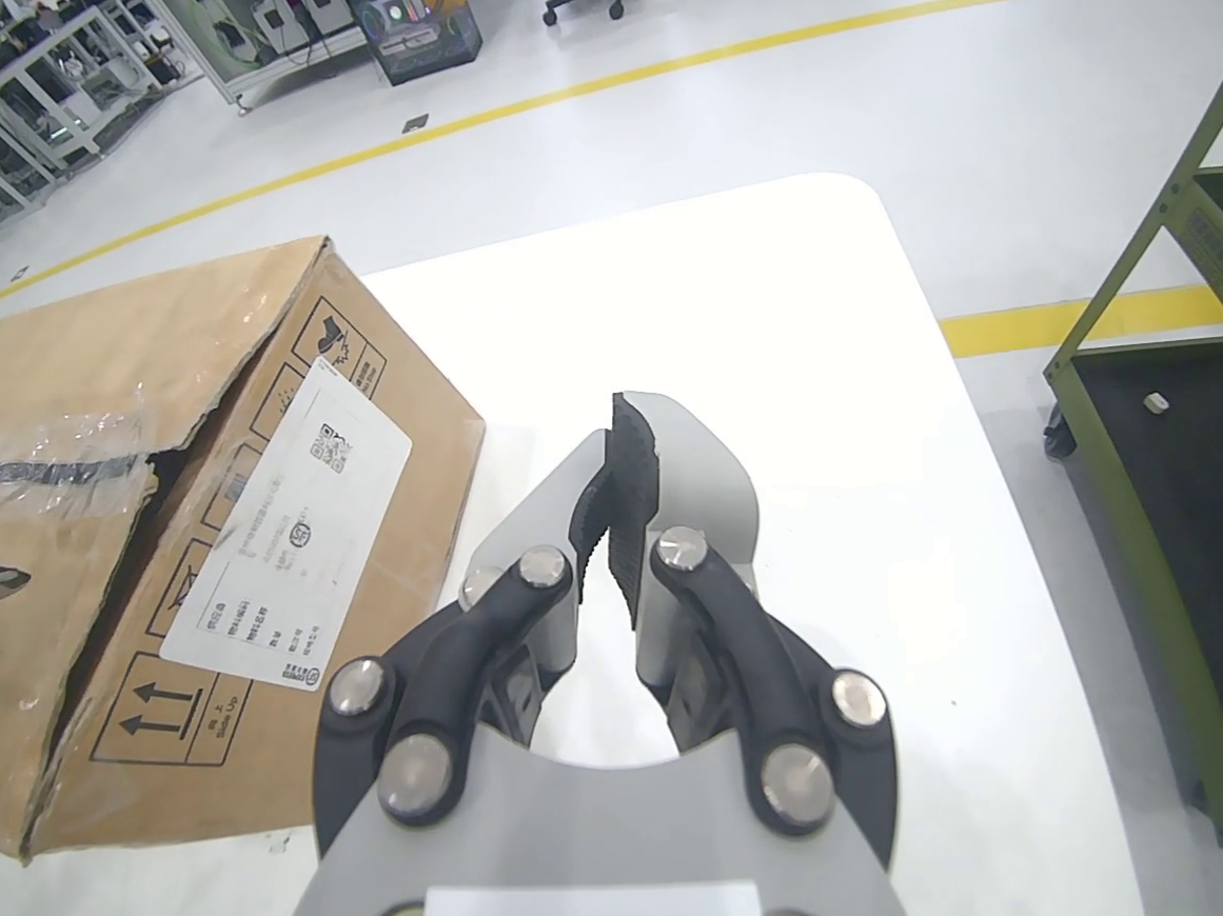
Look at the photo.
Distance from camera: which is greater, the green cart or the white shipping label? Answer: green cart
The white shipping label length? I need it in cm. No need to be exact. Leave out the unit. Answer: 13
What's the depth of the cardboard box in this frame? I need it in cm. No need to be exact. Leave out the unit. Answer: 19
